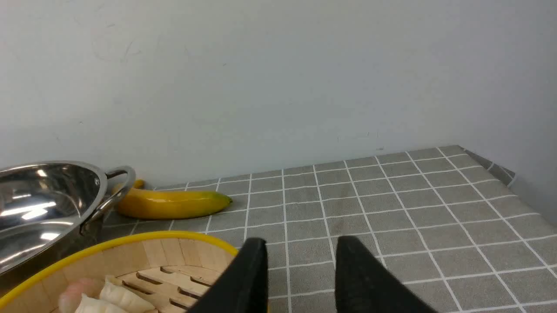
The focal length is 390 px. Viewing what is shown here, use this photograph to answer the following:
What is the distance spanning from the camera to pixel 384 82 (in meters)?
0.564

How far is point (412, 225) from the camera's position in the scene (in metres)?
0.441

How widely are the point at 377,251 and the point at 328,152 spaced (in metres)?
0.231

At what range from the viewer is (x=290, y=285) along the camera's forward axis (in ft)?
1.243

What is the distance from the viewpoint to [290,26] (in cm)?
52.0

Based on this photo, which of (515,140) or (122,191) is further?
(515,140)

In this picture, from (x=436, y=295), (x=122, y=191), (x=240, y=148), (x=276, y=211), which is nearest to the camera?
(x=436, y=295)

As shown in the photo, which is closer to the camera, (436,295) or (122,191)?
(436,295)

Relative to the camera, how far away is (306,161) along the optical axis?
2.018ft

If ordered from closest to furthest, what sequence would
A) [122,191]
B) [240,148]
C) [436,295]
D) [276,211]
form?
[436,295] < [122,191] < [276,211] < [240,148]

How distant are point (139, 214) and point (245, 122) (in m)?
0.192

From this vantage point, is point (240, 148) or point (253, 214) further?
point (240, 148)

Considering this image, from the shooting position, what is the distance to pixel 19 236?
1.624ft

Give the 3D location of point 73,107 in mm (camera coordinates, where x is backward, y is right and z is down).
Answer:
(-552, -296, -78)

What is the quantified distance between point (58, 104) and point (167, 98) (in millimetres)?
149

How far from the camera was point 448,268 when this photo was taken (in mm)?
375

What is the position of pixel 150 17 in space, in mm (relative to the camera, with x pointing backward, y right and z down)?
(-506, -173, -186)

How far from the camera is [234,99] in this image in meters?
0.562

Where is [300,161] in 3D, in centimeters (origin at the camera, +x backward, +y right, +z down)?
(-61.3, 2.1, -0.4)

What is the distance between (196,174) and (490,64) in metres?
0.458

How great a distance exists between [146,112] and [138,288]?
27.8cm

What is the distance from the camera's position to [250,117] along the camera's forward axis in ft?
1.887

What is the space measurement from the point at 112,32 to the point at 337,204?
14.31 inches
